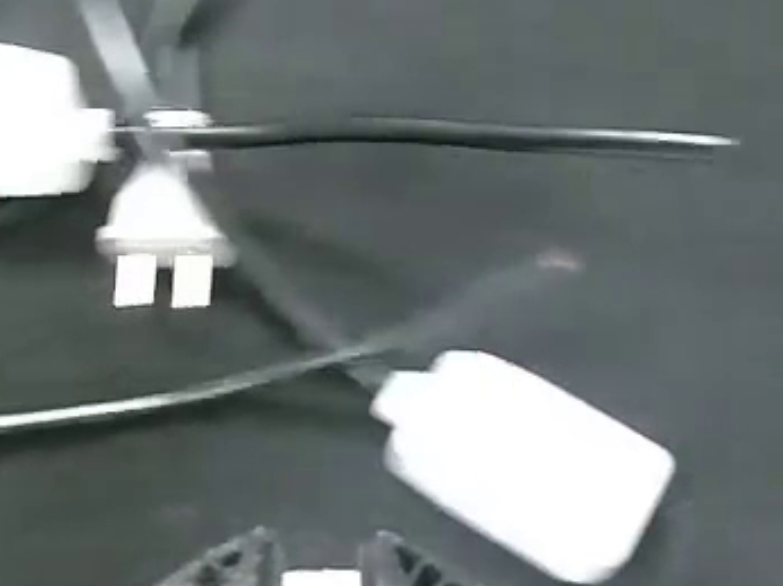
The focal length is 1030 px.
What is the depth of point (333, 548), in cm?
21.6
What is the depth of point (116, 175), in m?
0.239
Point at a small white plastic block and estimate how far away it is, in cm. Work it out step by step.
Pixel: (512, 455)
Edges: (387, 383), (641, 531)
Size in pixels = sqrt((641 - 387)^2 + (531 - 383)^2) = 294 px
True size ≈ 6.2 cm
Distance = focal length * true size / size in pixels = 1030 * 6.2 / 294 = 21.7 cm
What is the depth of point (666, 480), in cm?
22.5
